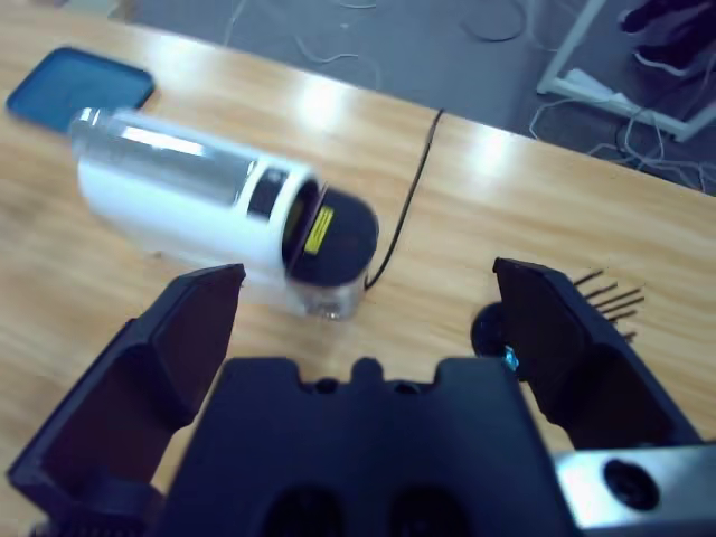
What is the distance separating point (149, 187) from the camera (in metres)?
0.28

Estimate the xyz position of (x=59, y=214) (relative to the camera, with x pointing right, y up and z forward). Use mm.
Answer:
(-466, 105, 495)

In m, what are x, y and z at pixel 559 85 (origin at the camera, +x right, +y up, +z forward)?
(0.905, 0.929, 1.543)

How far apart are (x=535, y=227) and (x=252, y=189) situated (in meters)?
0.43

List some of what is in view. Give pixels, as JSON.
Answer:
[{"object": "black wire stand", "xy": [493, 331]}]

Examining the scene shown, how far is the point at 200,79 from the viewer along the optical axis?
1.913ft

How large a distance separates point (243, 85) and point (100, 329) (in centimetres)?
45.6

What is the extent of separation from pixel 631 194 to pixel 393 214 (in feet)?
1.31

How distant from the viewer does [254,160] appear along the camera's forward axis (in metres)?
0.28

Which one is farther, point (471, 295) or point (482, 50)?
point (482, 50)

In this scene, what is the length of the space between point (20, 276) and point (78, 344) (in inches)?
5.77

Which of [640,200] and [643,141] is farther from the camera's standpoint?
[643,141]

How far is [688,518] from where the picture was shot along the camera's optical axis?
4.0cm

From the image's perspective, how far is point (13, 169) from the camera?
20.27 inches

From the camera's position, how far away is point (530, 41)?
1703 mm

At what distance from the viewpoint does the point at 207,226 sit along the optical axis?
281mm

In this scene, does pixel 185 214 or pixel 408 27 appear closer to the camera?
pixel 185 214

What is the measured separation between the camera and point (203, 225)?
0.923ft
